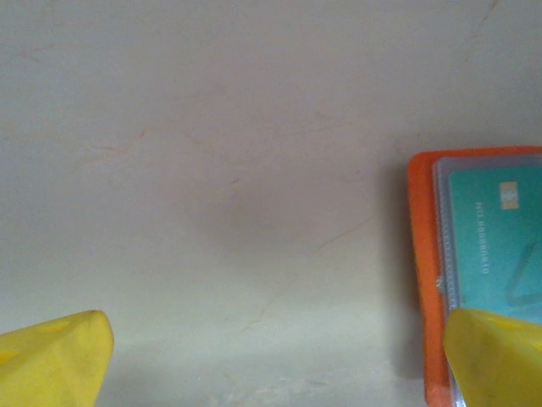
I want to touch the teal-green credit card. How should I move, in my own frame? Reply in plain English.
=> It's 0.085 meters to the right, 0.017 meters up and 0.046 meters forward.
